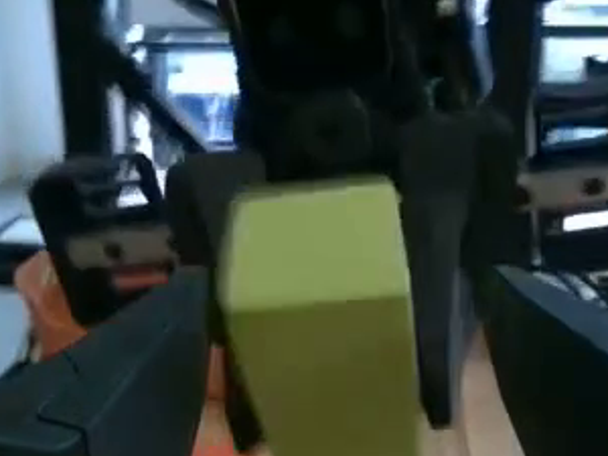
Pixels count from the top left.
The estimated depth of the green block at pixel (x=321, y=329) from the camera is 0.106 metres.
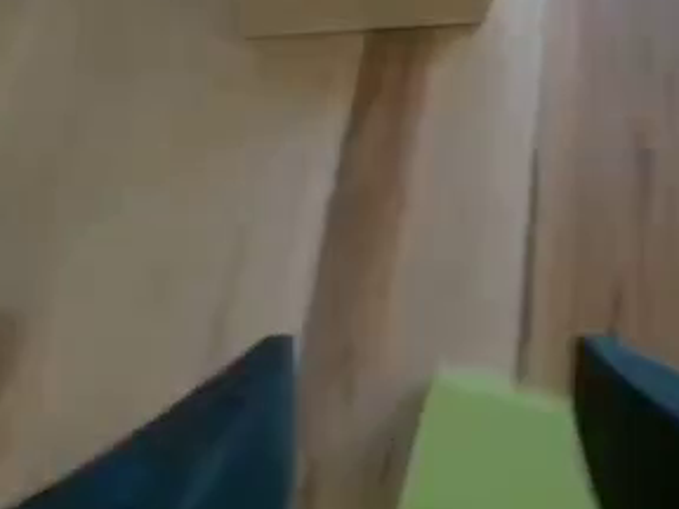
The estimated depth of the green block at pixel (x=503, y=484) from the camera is 0.133 metres.
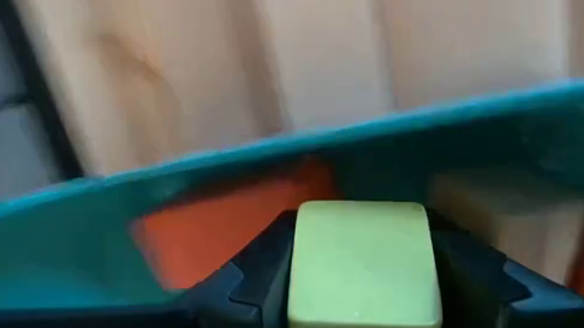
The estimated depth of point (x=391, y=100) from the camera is 0.125 metres.
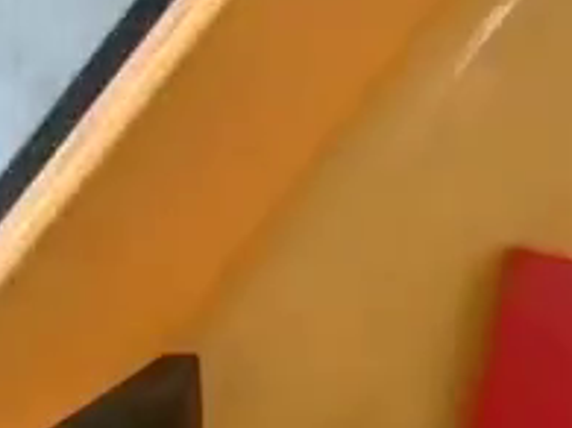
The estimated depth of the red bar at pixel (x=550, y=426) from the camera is 0.165 metres.
